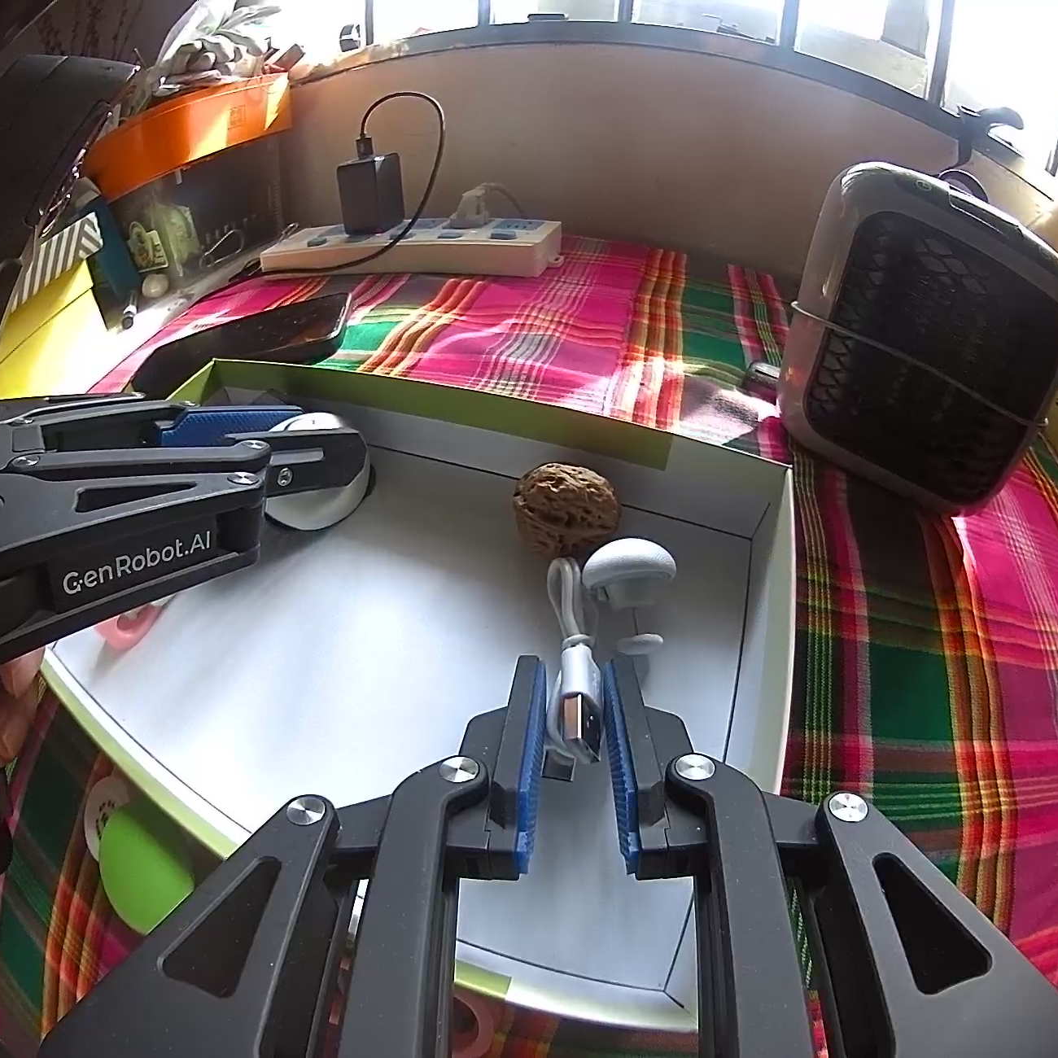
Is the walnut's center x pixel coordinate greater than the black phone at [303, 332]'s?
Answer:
Yes.
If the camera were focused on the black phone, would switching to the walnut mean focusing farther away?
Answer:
No.
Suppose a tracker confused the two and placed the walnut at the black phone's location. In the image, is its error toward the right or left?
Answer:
Left.
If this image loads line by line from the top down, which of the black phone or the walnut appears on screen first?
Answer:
The black phone.
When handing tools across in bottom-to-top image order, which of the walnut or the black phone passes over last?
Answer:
The black phone.
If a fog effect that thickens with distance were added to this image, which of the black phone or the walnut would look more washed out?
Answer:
The black phone.
